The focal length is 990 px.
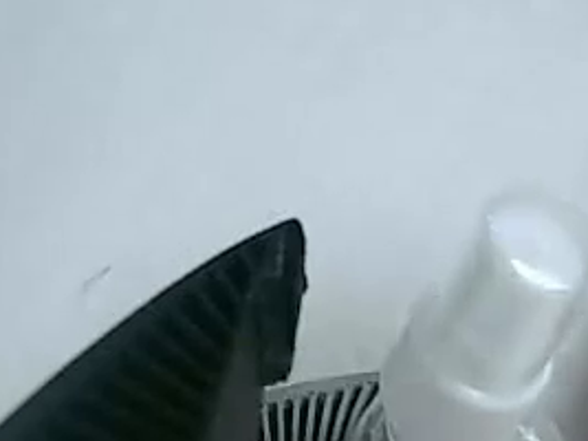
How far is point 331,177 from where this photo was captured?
451mm

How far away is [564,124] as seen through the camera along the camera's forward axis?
436mm

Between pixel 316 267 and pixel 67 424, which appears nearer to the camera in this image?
pixel 67 424

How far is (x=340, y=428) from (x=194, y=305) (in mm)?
98

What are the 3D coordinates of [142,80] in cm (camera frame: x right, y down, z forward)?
(-8.0, -7.4, 52.9)

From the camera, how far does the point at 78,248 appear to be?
0.46 meters

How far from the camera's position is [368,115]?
1.543 feet

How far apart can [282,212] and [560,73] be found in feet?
0.48

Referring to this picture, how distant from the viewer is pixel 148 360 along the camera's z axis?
0.10 m

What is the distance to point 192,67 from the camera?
0.53 m

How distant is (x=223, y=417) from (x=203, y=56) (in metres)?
0.44

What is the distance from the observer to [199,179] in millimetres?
470

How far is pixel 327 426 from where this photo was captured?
0.670ft

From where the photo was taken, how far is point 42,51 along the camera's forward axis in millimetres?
566

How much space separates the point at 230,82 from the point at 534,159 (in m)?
0.17

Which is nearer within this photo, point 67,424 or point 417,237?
point 67,424

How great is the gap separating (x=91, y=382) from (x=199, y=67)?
0.44 meters

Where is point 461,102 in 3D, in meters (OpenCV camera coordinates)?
(0.079, -0.055, 0.460)

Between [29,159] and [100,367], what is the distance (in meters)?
0.42

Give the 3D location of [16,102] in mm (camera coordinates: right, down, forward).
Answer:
(-147, -63, 541)
